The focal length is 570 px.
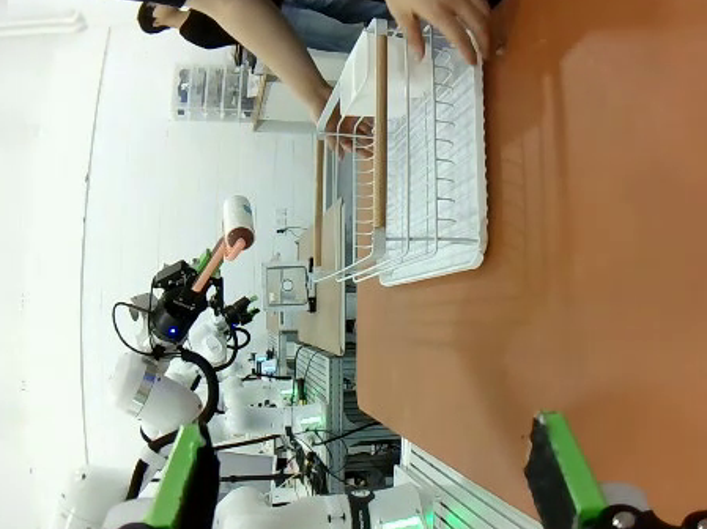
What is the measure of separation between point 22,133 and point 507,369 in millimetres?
3392

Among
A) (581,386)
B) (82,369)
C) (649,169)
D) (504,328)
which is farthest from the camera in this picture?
(82,369)

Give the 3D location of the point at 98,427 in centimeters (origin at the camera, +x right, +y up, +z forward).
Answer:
(-149.0, -92.6, 299.2)

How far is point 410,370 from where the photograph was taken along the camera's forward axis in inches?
41.27

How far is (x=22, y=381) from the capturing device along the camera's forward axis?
290.0 cm

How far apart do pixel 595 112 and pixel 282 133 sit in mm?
3087

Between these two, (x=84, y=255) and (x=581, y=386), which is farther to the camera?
(x=84, y=255)

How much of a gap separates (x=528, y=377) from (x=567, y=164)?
23.8 centimetres

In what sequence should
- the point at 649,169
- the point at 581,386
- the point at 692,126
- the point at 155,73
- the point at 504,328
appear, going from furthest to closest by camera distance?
the point at 155,73
the point at 504,328
the point at 581,386
the point at 649,169
the point at 692,126

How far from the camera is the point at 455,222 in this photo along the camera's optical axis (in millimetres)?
833

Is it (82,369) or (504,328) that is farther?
(82,369)

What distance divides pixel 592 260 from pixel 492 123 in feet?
0.959

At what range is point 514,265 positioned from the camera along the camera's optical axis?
656 millimetres

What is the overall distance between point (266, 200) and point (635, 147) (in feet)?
9.995

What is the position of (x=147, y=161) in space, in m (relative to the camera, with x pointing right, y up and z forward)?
(-1.234, 0.621, 3.227)

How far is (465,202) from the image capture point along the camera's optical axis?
79.2 cm

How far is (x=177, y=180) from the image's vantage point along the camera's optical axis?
3259mm

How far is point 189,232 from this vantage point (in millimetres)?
3249

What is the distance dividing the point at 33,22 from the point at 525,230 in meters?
3.673

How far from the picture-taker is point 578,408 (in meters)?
0.507

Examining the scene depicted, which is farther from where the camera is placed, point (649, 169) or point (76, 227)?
point (76, 227)

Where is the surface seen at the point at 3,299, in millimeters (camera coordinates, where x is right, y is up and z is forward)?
(-2064, -186, 2923)

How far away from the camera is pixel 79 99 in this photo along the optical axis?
10.349 ft
